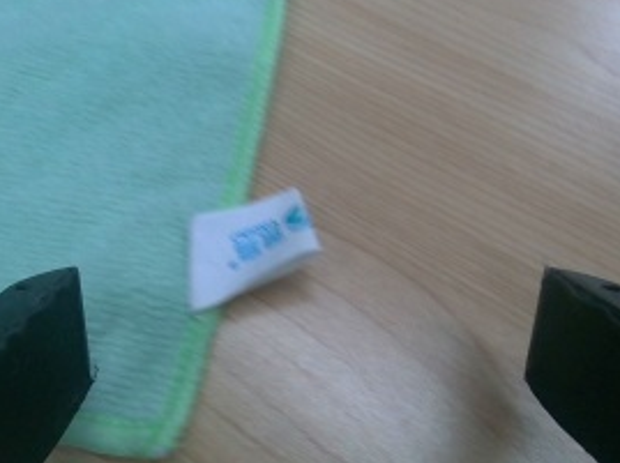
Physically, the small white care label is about 0.030 m in length.
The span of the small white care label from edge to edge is 0.019 m.
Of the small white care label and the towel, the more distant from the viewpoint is the towel.
